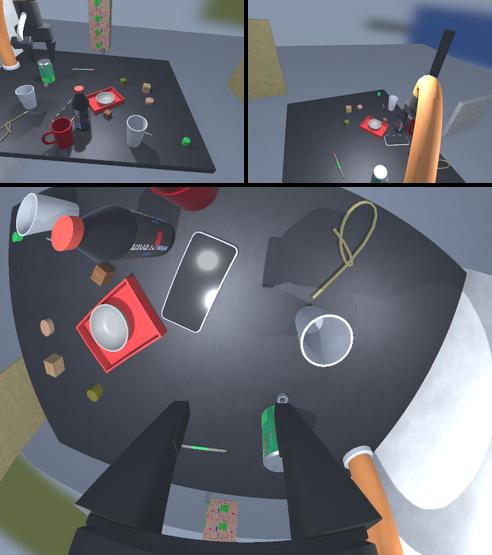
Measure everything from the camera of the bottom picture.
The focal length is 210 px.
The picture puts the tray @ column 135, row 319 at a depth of 13 inches.
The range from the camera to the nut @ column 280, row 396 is 15 inches.
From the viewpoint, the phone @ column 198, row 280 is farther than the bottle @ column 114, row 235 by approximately 6 inches.
